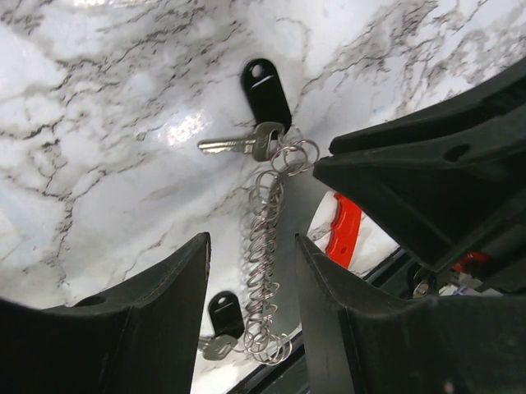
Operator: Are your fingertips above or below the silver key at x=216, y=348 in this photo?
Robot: The fingertips appear above the silver key at x=216, y=348 in the photo.
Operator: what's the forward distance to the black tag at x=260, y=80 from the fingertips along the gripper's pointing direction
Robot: 8.0 centimetres ahead.
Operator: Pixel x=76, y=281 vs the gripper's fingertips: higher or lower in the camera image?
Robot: In the camera image, pixel x=76, y=281 appears lower than the gripper's fingertips.
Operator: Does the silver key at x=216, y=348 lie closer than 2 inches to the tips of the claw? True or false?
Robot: false
